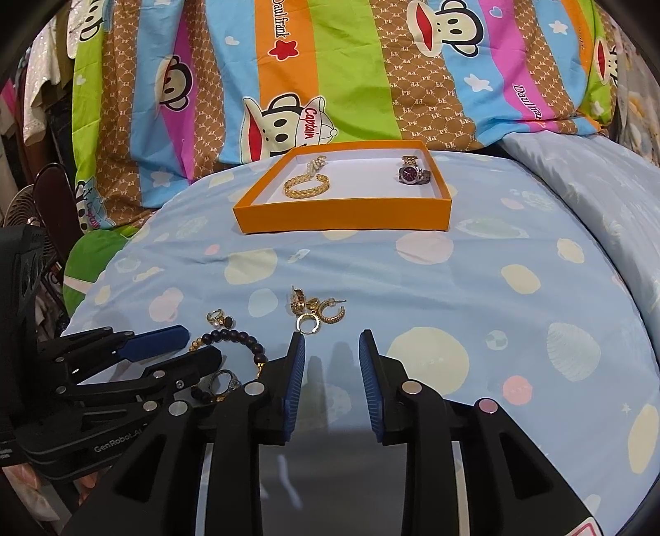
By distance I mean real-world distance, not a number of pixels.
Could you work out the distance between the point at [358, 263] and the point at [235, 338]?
Approx. 107 millimetres

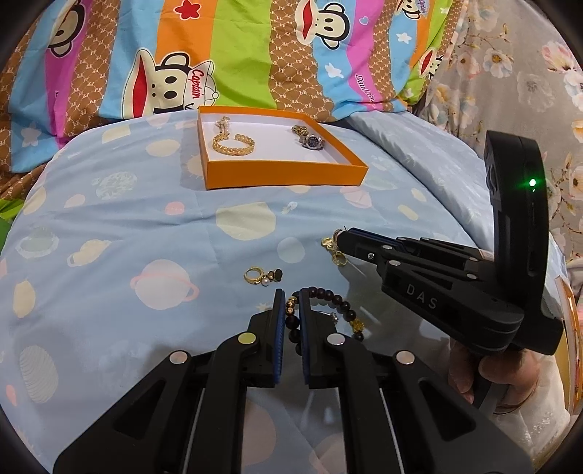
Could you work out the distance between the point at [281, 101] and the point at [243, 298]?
Approx. 470 millimetres

